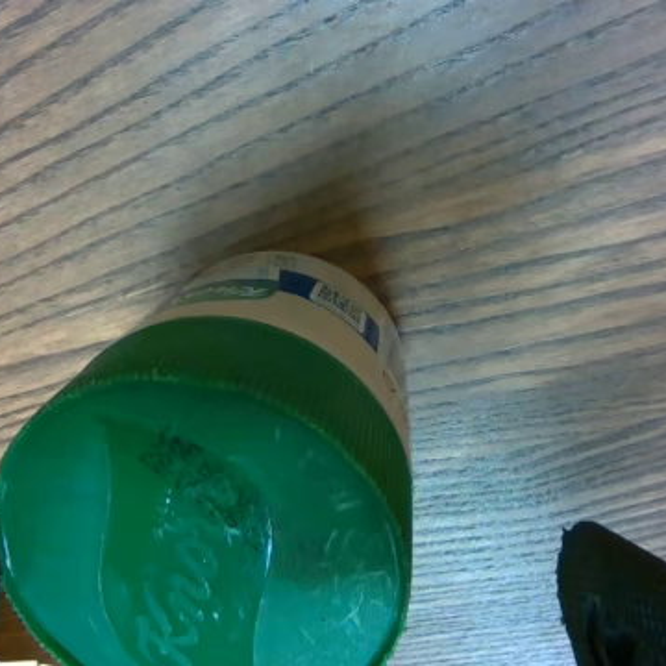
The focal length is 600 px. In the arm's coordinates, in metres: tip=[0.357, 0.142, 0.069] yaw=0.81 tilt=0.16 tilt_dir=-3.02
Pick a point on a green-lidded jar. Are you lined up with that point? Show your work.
Green-lidded jar: at (206, 481)
Going straight down, the gripper lands at: (291, 550)
Offset right in the image ≈ -0.011 m
Offset up in the image ≈ 0.016 m
Image right, in the arm's axes = (cos(yaw), sin(yaw)) = (cos(0.81), sin(0.81)) = (0.689, 0.724)
Image up, in the arm's axes = (-sin(yaw), cos(yaw)) = (-0.724, 0.689)
Move = offset right * image right + offset up * image up = -0.011 * (0.689, 0.724) + 0.016 * (-0.724, 0.689) = (-0.019, 0.003) m
Goal = tip + move = (0.357, 0.142) + (-0.019, 0.003) = (0.338, 0.145) m
Length of the move = sqrt((-0.019)^2 + 0.003^2) = 0.019 m
Lined up (within 0.02 m)? 0.019 < 0.02, so yes
